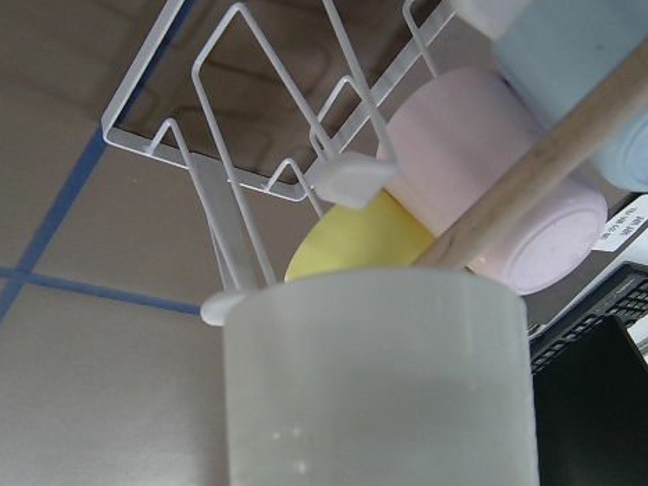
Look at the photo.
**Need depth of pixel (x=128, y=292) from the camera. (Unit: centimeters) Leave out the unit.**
45.1

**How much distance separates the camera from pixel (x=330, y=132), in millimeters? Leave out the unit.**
390

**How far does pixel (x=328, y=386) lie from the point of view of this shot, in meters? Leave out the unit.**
0.110

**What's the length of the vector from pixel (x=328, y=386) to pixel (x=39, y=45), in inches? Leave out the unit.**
10.3

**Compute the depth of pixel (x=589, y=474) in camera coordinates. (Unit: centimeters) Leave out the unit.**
61.9

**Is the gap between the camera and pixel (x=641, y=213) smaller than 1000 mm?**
yes

